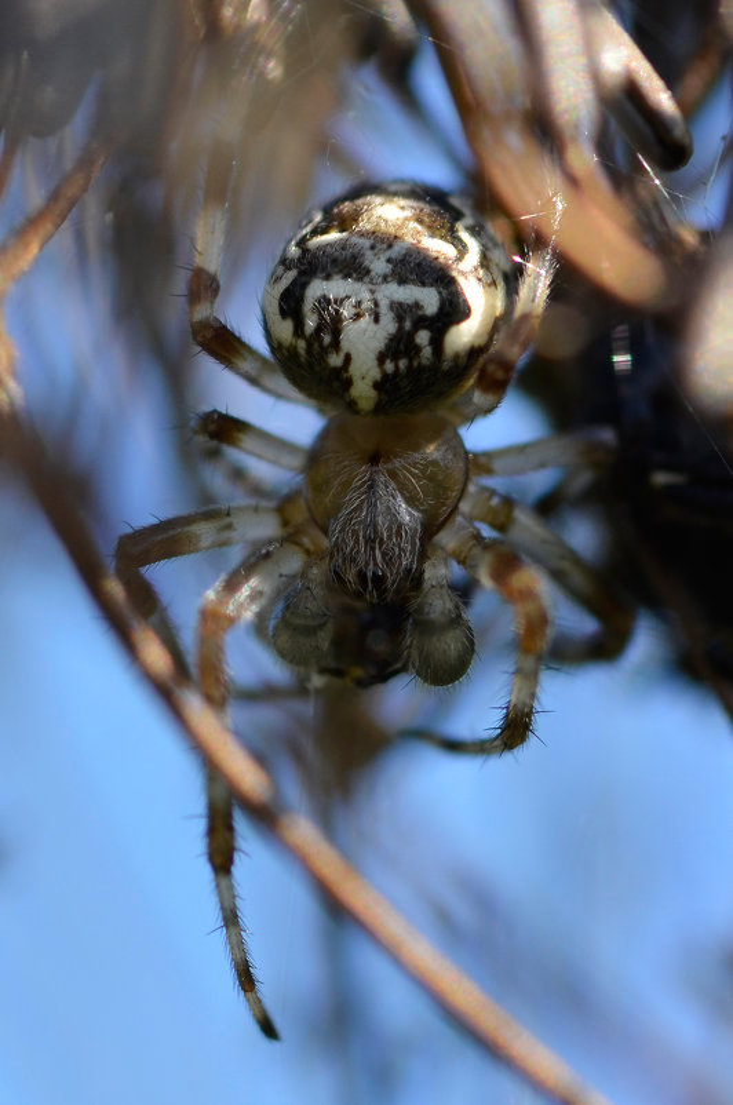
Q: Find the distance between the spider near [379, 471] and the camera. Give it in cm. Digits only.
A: 3.9
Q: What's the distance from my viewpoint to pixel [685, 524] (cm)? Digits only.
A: 3.6
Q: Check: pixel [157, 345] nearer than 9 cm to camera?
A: Yep
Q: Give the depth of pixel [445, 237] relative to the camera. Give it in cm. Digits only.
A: 3.3
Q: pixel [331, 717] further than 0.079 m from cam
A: Nope
